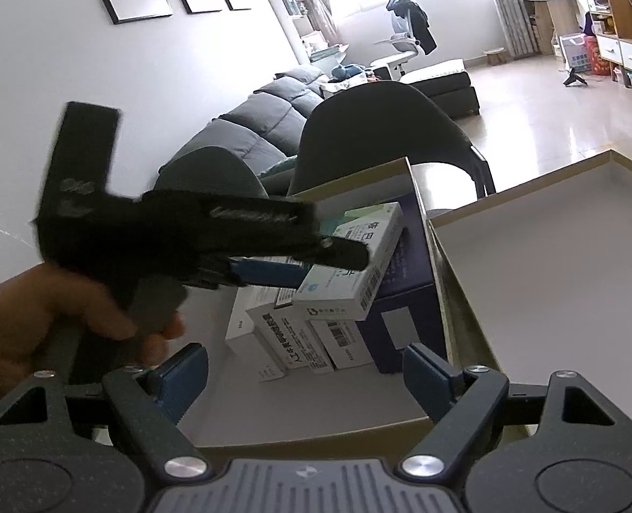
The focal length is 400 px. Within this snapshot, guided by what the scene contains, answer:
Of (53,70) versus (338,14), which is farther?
(338,14)

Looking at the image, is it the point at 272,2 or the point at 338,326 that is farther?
the point at 272,2

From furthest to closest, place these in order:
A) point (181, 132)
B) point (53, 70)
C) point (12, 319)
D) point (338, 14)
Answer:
point (338, 14) → point (181, 132) → point (53, 70) → point (12, 319)

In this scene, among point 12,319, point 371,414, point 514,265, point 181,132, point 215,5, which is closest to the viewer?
point 12,319

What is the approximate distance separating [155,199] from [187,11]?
7.487ft

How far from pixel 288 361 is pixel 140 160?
1264mm

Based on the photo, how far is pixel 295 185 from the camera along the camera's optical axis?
1.06 meters

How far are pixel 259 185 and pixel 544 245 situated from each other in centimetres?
91.2

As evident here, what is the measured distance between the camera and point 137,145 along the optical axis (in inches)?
53.90

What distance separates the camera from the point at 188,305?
1.285 ft

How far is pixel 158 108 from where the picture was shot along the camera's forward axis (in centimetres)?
153.2

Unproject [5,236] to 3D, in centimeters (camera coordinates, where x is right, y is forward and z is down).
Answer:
(-78.6, 80.2, -5.1)

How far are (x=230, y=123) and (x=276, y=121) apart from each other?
1.118 ft

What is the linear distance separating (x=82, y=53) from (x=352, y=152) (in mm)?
1043

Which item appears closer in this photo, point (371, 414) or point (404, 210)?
point (371, 414)

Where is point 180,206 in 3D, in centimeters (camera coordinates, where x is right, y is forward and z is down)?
(-6.0, 17.1, -2.2)

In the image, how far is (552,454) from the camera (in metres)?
0.06

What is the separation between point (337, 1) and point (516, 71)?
6.910ft

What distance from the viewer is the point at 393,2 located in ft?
11.54

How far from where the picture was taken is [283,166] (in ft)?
4.23

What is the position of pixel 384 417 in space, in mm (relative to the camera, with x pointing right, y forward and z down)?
(53, 289, 123)

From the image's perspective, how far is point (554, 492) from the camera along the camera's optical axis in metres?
0.05

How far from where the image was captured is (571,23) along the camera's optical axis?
2925 millimetres
